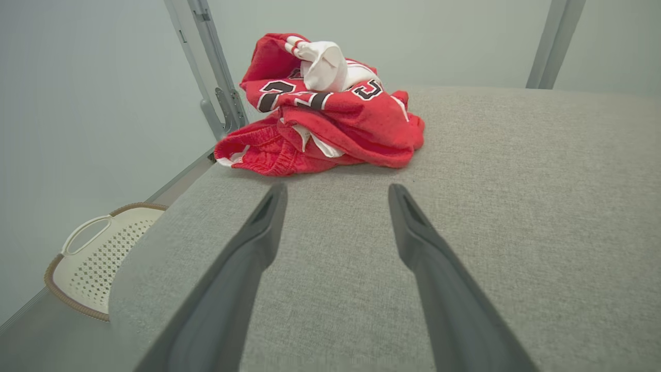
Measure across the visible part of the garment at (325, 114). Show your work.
Physical size ≈ 19.7 cm
Endpoints: (246, 97), (423, 135)
Size in pixels = √((423 - 246)² + (135 - 97)²) = 181 px
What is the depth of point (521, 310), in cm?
15.6
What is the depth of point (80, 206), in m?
0.600
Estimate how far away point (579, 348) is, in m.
0.137
